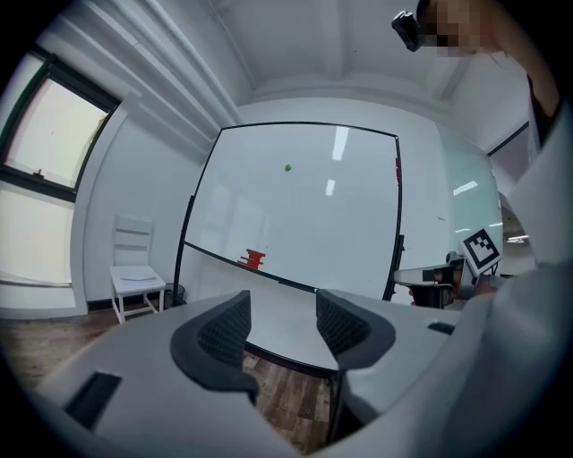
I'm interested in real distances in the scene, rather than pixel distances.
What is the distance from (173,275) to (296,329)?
1.349m

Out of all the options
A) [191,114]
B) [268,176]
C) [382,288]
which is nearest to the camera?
[382,288]

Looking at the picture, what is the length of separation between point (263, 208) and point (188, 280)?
45.20 inches

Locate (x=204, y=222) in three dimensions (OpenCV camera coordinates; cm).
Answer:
(-50.2, -2.8, 76.2)

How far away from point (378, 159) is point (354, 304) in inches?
30.99

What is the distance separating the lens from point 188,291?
3.637ft

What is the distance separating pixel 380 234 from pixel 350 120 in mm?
1138

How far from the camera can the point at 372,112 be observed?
959mm

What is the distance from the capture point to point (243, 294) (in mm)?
89

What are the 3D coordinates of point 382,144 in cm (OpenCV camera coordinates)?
(53.4, -45.8, 59.0)

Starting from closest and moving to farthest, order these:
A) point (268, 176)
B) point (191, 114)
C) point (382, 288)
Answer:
point (382, 288) < point (268, 176) < point (191, 114)

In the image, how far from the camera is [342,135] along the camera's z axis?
2.124 ft

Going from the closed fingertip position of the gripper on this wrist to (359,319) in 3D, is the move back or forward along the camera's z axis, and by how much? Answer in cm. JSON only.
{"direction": "back", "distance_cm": 5.6}

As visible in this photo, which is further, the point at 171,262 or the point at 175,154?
the point at 171,262

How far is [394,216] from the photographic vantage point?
1.747 ft

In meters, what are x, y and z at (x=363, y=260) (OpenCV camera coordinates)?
(0.336, 0.149, 0.539)

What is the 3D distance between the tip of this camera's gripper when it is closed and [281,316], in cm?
96.8

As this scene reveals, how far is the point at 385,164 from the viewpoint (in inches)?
22.58

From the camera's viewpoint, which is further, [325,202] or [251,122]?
[251,122]

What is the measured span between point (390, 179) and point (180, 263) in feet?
4.497

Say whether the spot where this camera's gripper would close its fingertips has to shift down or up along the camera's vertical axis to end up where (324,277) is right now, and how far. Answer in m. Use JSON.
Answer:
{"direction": "down", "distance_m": 0.171}

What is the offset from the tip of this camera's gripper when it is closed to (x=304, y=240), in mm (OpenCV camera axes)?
(76, 7, 500)

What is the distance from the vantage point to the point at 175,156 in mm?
1048

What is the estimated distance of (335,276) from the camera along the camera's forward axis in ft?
1.822

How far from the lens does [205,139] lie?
4.351ft

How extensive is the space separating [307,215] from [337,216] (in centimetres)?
14.0

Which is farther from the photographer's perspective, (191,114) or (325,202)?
(191,114)
